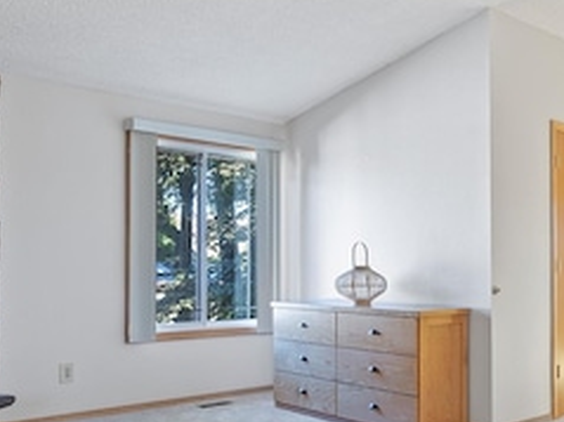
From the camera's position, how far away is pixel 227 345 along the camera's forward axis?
559cm

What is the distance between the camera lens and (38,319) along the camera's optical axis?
4.81 metres

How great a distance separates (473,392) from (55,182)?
2.93 metres

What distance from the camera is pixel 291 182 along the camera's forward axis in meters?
5.90

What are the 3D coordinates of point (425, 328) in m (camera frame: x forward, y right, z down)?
(3.95, 0.81, 0.66)

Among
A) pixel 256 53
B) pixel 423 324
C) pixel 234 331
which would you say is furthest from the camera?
pixel 234 331

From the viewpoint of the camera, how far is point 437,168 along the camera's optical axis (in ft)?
14.8

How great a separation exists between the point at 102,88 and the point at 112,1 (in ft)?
3.98

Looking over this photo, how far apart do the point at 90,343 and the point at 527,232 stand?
2911 millimetres

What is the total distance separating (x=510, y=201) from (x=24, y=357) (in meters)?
3.12

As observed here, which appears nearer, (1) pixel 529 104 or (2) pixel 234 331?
(1) pixel 529 104

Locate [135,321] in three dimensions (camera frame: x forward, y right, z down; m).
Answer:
(5.12, -0.96, 0.76)

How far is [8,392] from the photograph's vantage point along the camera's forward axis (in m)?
4.67

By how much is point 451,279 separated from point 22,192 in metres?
2.69

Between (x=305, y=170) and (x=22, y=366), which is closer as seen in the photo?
(x=22, y=366)

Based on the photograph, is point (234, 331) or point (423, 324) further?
point (234, 331)

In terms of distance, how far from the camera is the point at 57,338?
487cm

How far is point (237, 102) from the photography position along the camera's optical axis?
5.53 m

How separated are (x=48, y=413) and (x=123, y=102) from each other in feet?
6.85

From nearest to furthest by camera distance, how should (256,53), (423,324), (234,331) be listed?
(423,324), (256,53), (234,331)

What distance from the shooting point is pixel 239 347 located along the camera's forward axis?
565 centimetres

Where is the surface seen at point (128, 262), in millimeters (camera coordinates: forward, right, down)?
(5162, -1001, 364)

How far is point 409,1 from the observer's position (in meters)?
4.10
